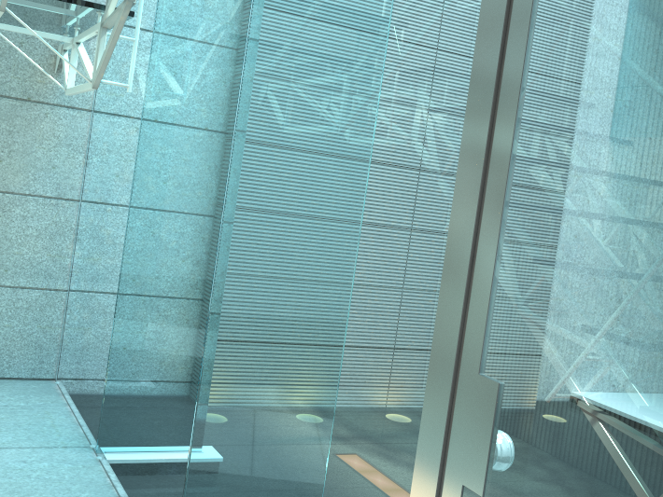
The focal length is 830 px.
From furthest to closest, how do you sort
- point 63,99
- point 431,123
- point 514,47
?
point 63,99 > point 431,123 > point 514,47

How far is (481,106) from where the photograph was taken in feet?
3.59

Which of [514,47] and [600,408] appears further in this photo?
[514,47]

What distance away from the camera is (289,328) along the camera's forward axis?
1.59m

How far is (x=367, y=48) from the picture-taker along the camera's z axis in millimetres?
1414

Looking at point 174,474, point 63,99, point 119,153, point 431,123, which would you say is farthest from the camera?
point 63,99

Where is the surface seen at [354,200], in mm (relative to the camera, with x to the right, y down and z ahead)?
(39, -81, 1405)

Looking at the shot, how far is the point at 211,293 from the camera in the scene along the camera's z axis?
1.99 meters

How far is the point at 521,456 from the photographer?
38.6 inches

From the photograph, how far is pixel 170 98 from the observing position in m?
2.50

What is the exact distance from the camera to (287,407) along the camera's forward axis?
1562 mm

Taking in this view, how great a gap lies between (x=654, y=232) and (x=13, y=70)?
320 centimetres

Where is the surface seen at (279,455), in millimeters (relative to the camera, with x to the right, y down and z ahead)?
(-97, 387, 1571)

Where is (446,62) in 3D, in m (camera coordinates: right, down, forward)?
(0.17, -0.27, 1.20)

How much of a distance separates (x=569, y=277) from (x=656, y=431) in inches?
7.6

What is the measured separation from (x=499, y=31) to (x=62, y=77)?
2.88 m

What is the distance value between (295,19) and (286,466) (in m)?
0.89

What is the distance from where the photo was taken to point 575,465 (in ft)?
2.97

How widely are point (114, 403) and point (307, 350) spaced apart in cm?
142

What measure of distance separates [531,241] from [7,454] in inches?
90.3

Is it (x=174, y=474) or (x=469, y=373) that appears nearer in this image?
(x=469, y=373)

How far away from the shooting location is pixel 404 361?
48.2 inches

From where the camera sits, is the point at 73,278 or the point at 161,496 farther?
the point at 73,278
